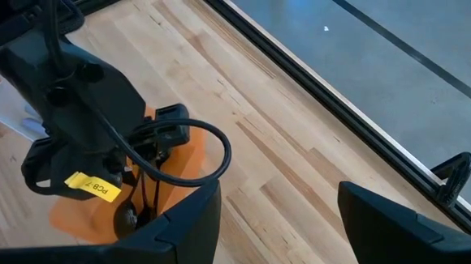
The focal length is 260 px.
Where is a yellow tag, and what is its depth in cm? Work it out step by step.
Pixel: (92, 185)
Edges: (70, 177), (117, 194)
Apparent size = sqrt((117 - 70)^2 + (194 - 177)^2) = 50 px
Actual size ≈ 4.2 cm
Depth = focal length * actual size / apparent size = 260 * 4.2 / 50 = 21.8 cm
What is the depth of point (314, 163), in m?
0.420
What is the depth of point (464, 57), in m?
1.711
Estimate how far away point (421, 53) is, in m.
1.713
